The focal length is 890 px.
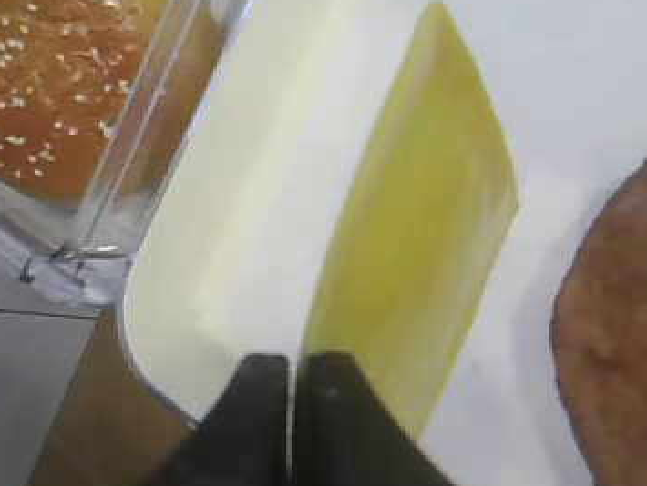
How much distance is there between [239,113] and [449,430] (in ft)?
0.36

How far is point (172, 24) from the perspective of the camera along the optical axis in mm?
243

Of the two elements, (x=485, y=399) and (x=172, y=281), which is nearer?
(x=485, y=399)

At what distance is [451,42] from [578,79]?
37 mm

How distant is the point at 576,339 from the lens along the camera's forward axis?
180 mm

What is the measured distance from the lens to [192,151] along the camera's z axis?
263 mm

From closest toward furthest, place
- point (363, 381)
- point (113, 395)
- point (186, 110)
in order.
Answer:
point (363, 381)
point (186, 110)
point (113, 395)

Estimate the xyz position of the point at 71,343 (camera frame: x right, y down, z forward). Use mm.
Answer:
(-441, 176, 1554)

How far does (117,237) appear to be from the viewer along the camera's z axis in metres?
0.26

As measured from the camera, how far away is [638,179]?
0.580 ft

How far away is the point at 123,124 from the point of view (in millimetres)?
244

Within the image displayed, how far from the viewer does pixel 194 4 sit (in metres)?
0.25

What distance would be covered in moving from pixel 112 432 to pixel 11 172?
1.26 m

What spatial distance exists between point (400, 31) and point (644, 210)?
106 millimetres

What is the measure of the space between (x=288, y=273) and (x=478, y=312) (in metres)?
0.06

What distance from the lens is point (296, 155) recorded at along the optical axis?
0.884 feet

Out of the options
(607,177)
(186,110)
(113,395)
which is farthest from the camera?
(113,395)

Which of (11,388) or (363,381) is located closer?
(363,381)

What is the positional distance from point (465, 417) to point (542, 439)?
20mm

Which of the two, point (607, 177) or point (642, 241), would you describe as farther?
point (607, 177)

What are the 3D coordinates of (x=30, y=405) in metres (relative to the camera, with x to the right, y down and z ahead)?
(-0.506, 0.280, 1.530)

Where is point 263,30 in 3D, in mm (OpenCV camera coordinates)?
(-18, -63, 260)

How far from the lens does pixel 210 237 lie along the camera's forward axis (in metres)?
0.28
